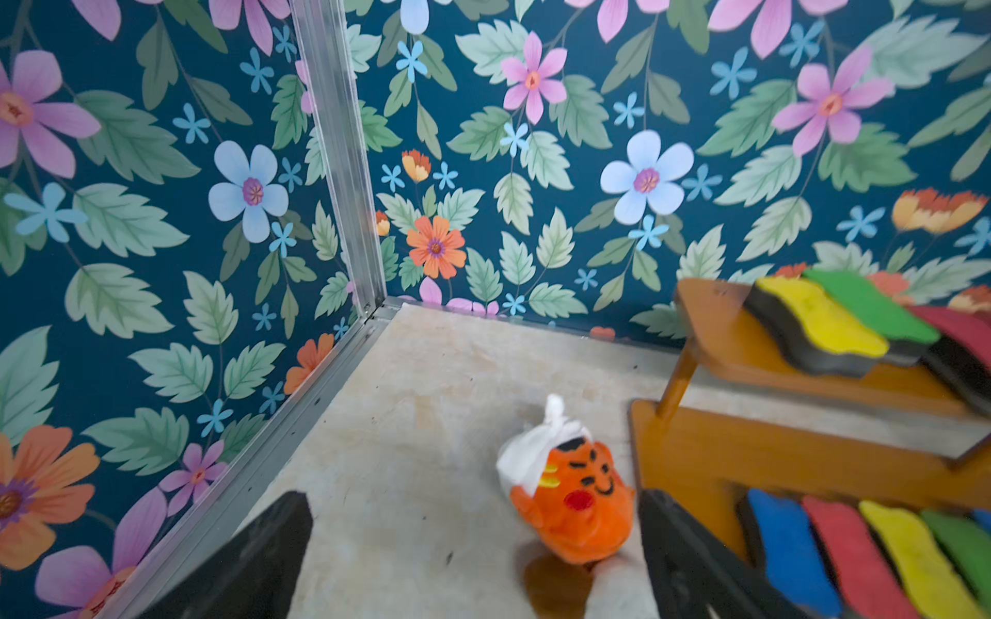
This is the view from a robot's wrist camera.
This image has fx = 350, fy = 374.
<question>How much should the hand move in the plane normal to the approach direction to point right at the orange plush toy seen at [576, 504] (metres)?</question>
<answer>0.064 m to the right / 0.121 m down</answer>
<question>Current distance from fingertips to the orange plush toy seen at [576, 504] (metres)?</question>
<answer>0.162 m</answer>
